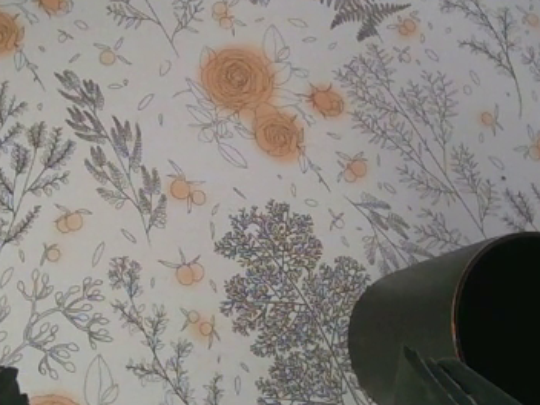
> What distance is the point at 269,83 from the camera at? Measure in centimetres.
39.6 cm
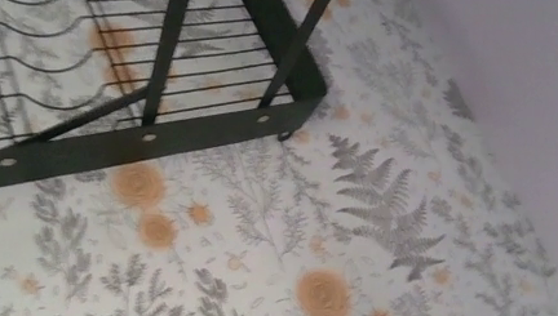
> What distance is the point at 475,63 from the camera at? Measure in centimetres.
62.3 cm
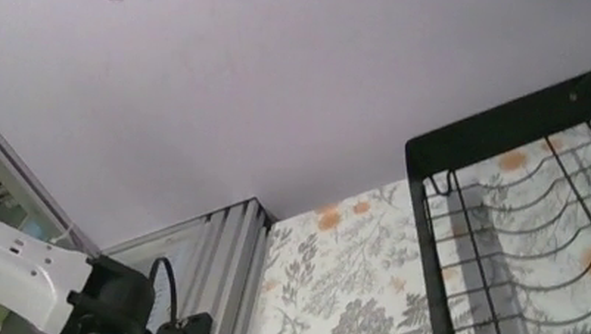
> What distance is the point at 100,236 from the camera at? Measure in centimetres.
92.9 cm
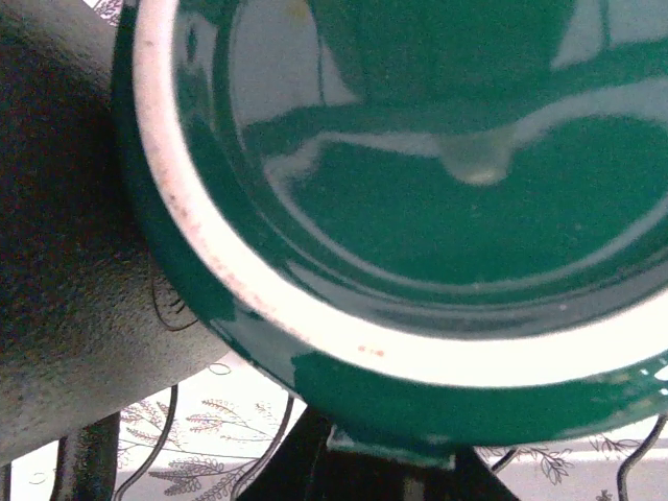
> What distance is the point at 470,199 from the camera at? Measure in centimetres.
6.8 cm
